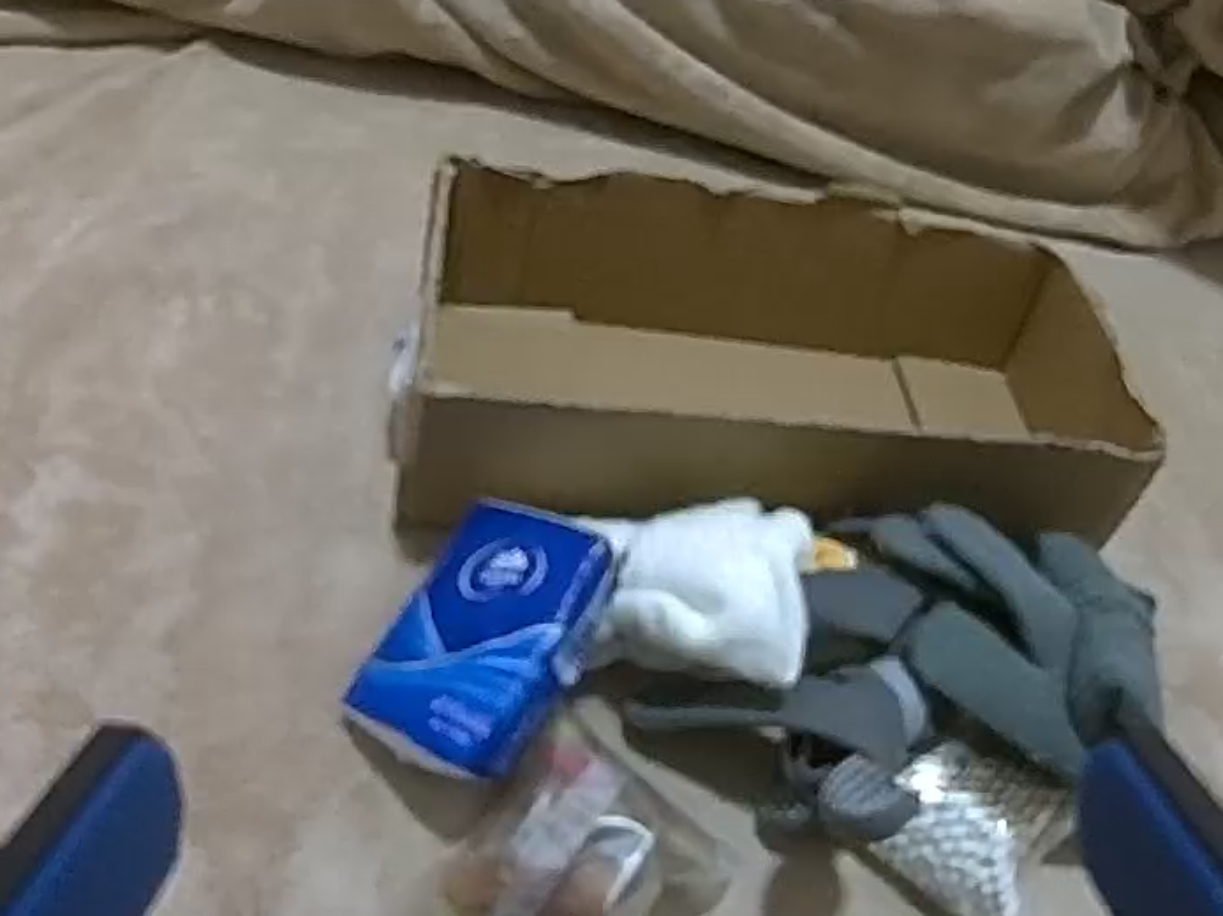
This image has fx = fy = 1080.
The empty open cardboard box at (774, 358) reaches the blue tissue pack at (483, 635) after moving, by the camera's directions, 97 mm to the left, 83 mm down and 159 mm back.
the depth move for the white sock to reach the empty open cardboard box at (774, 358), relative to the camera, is farther
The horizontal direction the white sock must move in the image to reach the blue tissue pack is left.
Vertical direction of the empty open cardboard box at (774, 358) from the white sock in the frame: up
